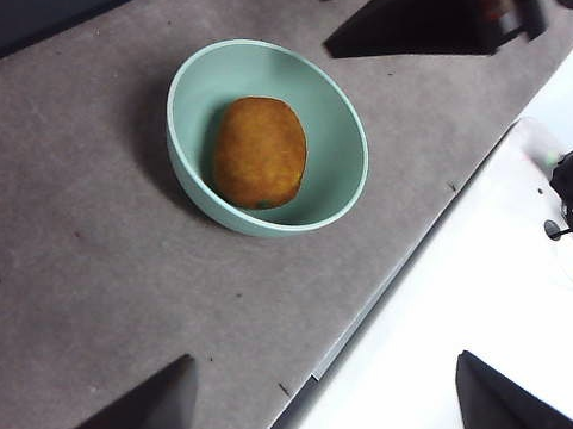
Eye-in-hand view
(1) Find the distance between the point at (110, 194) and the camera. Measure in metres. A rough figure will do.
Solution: 0.31 metres
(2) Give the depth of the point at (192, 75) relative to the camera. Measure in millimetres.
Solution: 317 millimetres
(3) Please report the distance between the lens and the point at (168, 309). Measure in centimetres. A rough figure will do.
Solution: 30 centimetres
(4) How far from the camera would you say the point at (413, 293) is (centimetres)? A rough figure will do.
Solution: 37 centimetres
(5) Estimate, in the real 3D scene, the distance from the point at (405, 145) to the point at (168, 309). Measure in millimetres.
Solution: 228 millimetres
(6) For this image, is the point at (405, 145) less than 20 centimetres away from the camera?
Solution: no
